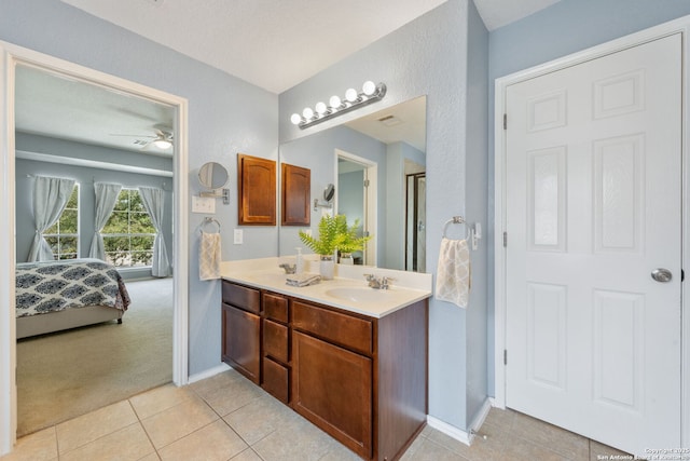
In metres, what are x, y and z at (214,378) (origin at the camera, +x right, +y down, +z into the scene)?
(-1.03, 1.17, 2.29)

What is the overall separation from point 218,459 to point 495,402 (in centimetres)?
168

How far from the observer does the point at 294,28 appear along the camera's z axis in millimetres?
1897

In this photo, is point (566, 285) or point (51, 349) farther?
point (51, 349)

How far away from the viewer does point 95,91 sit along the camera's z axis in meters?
2.98

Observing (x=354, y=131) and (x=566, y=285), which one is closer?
(x=566, y=285)

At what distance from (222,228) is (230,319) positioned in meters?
0.72

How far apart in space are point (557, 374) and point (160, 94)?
123 inches

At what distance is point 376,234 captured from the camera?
2.05m

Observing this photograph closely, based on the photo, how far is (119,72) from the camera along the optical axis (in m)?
1.87

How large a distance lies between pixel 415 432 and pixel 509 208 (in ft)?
4.73

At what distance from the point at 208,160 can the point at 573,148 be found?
246 cm

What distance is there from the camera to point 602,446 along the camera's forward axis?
1.55 m

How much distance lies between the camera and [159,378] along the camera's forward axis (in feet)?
7.52

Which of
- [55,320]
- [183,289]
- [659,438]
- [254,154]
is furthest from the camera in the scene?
[55,320]

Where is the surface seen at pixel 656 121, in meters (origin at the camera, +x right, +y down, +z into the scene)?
(1.51, -0.53, 1.41)

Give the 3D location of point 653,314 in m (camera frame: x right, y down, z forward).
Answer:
(1.52, 0.41, 1.43)

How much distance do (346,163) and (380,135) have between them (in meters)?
0.35

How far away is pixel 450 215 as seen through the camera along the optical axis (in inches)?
65.2

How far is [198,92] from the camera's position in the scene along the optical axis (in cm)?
224

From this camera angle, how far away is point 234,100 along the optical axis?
2.45 meters

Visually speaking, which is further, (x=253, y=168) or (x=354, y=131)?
(x=253, y=168)

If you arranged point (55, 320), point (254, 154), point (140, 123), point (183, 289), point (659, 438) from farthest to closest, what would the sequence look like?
point (140, 123), point (55, 320), point (254, 154), point (183, 289), point (659, 438)
